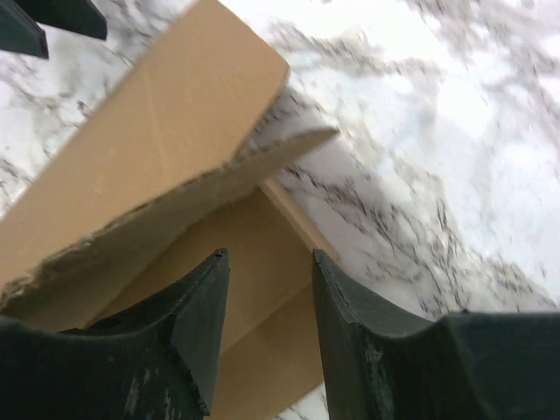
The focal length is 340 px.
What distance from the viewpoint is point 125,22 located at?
31.3 centimetres

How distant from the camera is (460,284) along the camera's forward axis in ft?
0.725

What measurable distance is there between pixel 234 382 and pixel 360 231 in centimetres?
14.9

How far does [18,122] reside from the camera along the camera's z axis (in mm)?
352

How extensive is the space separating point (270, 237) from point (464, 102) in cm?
16.1

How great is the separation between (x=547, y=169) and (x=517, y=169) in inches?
0.62

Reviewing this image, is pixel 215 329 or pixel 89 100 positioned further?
pixel 89 100

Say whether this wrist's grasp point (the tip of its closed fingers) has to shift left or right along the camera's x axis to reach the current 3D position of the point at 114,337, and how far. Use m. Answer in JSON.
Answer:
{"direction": "left", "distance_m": 0.021}

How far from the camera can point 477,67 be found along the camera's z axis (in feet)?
0.728

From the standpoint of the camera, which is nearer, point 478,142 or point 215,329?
point 215,329

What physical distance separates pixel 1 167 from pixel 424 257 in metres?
0.421

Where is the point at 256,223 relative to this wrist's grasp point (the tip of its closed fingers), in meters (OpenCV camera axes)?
(-0.014, -0.011, 0.111)

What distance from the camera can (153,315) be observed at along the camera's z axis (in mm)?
79

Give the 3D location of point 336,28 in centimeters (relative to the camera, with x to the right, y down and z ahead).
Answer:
(4.0, -13.6, 25.2)

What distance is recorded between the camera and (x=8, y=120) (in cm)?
35.7

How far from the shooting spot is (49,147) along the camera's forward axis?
33.8 centimetres

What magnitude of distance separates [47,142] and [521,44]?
1.338ft

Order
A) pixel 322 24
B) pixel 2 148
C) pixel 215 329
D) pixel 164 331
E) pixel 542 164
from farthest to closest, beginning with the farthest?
pixel 2 148, pixel 322 24, pixel 542 164, pixel 215 329, pixel 164 331

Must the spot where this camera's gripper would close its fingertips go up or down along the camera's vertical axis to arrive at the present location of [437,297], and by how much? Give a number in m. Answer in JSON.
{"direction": "down", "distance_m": 0.036}

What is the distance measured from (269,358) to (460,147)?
20.1cm

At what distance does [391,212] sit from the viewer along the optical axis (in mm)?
236

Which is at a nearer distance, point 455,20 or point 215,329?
point 215,329

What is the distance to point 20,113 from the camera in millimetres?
352

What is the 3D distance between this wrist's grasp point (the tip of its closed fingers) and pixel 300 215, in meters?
0.105

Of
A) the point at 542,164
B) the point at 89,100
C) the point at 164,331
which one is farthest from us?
the point at 89,100

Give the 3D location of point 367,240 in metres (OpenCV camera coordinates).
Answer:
(0.060, 0.019, 0.240)

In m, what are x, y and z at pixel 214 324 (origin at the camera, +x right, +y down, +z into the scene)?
(-0.023, 0.038, 0.116)
